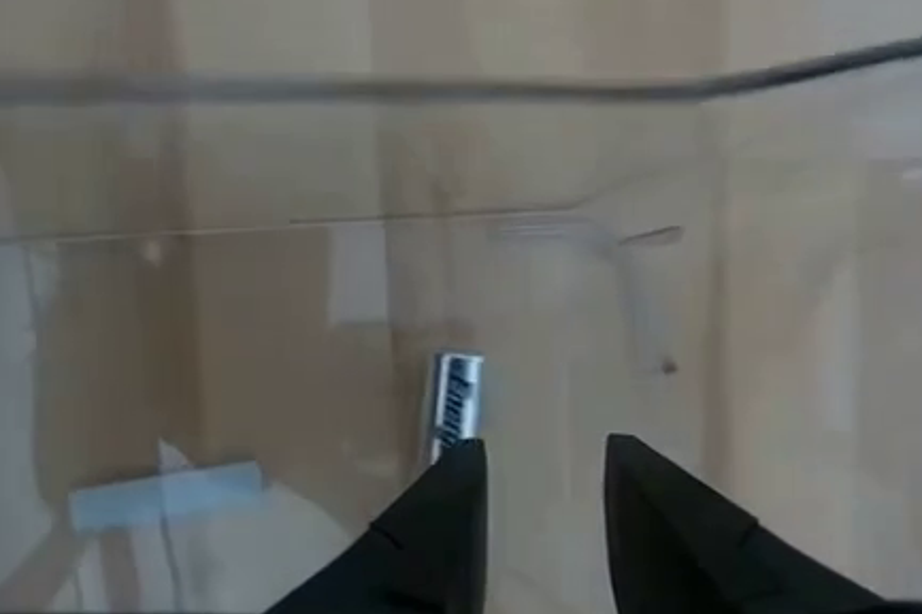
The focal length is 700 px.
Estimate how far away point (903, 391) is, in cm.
21.1
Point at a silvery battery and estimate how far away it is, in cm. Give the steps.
Location: (456, 367)
Edges: (424, 407), (477, 410)
Span in pixels = √((477 − 424)² + (410 − 407)²) = 53 px
Real span ≈ 1.3 cm
Depth = focal length × real span ÷ span in pixels = 700 × 1.3 ÷ 53 = 17.2 cm
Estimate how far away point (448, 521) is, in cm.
7.5
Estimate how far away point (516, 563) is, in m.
0.177
